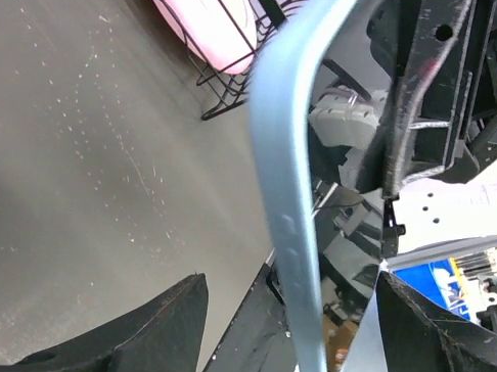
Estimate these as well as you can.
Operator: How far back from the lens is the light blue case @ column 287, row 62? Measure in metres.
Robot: About 0.082 meters
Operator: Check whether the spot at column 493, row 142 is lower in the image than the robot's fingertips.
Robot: No
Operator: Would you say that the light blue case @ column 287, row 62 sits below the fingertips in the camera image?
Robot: No
